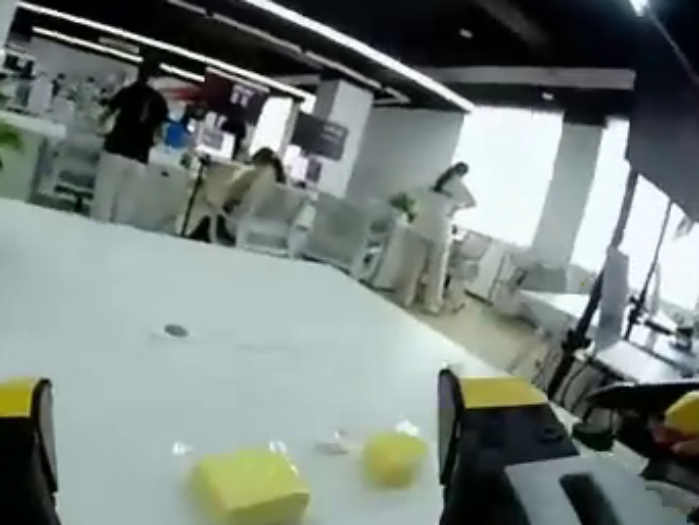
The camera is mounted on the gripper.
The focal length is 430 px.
[INFO] extra depth of point (340, 307) over point (403, 423): 0.46 metres
[INFO] depth reading for point (362, 219): 3.25 metres
[INFO] point (285, 295)-point (295, 248) closer to camera: point (285, 295)
[INFO] point (295, 248)–point (403, 423) distance: 2.72 metres
[INFO] point (19, 180) camera depth: 2.37 metres
